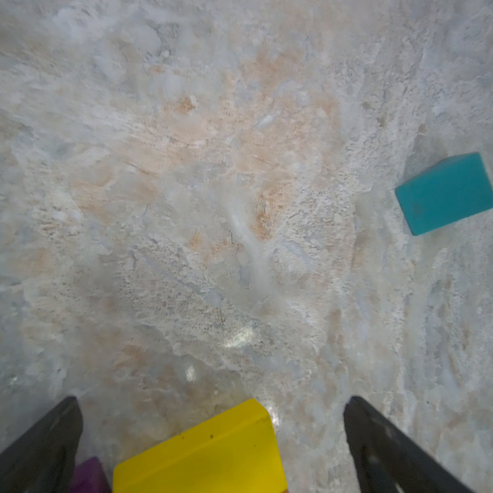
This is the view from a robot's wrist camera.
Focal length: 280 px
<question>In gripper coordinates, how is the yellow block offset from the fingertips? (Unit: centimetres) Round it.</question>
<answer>It needs 0 centimeters to the right, 2 centimeters down and 0 centimeters back.</answer>
